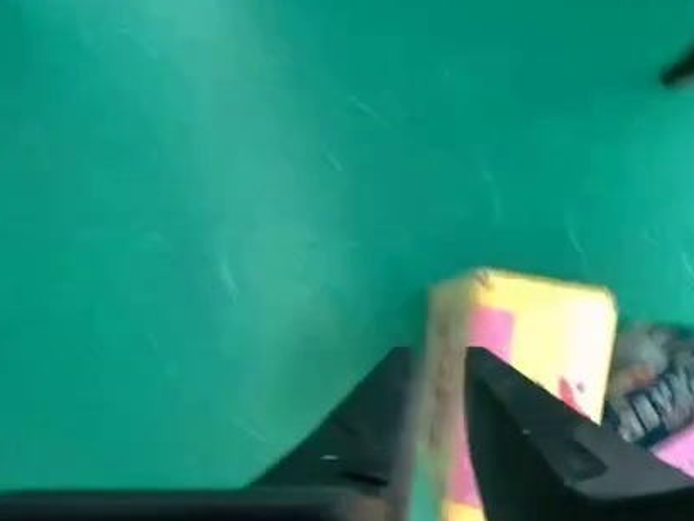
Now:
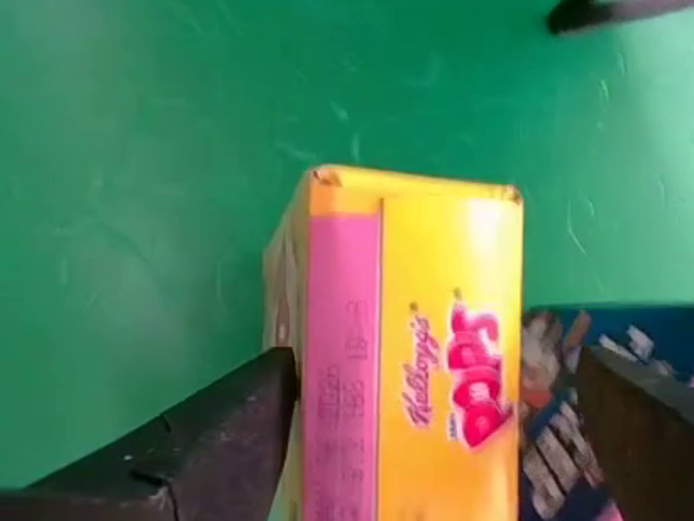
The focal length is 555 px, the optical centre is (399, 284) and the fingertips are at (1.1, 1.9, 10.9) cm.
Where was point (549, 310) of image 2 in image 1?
[668, 326]
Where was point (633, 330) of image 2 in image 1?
out of view
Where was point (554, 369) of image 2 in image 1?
[665, 364]
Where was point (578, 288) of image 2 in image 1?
[692, 309]
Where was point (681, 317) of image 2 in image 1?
out of view
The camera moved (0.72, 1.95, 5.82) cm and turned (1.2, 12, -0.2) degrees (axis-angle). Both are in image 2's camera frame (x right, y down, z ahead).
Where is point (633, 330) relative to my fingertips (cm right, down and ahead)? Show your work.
Match in image 1: out of view, so can't triangulate
Depth by eye: about 14.8 cm
Right of the camera = (x - centre x) * depth / focal length = (633 - 399) * 14.8 / 555 = 6.2 cm
Down from the camera = (y - centre y) * depth / focal length = (330 - 284) * 14.8 / 555 = 1.2 cm
From the fingertips = (right, down, depth) - fingertips = (6.2, 1.2, 14.8) - (1.1, 1.9, 10.9) = (5.1, -0.7, 3.9) cm
Is that point where the fingertips would close? no
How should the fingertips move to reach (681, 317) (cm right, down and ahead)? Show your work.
Match in image 1: out of view, so can't triangulate
Depth by eye: about 13.7 cm
Right of the camera = (x - centre x) * depth / focal length = (681 - 399) * 13.7 / 555 = 7.0 cm
Down from the camera = (y - centre y) * depth / focal length = (317 - 284) * 13.7 / 555 = 0.8 cm
From the fingertips = (right, down, depth) - fingertips = (7.0, 0.8, 13.7) - (1.1, 1.9, 10.9) = (5.9, -1.1, 2.8) cm
Is that point where the fingertips would close? no
